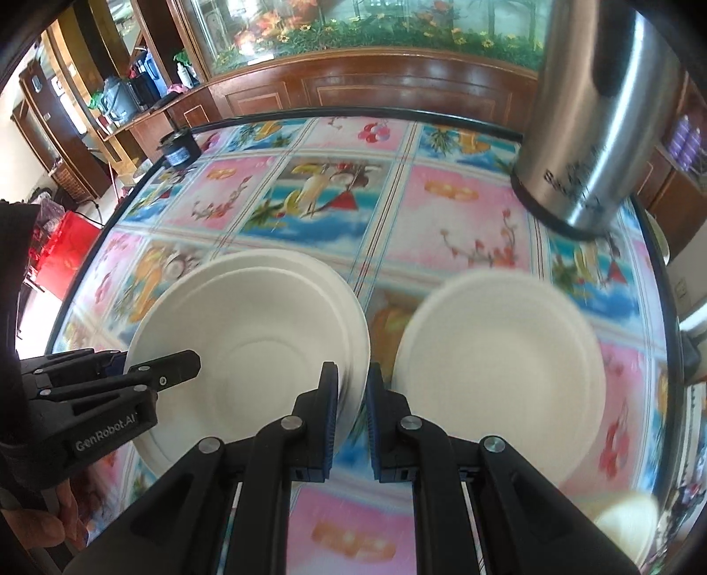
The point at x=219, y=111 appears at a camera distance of 98.3cm.
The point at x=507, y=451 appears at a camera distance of 6.0cm.
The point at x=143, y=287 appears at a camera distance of 23.7cm.
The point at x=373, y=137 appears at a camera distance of 28.9cm.
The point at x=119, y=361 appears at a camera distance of 12.0cm.
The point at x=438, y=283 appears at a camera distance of 19.3cm.
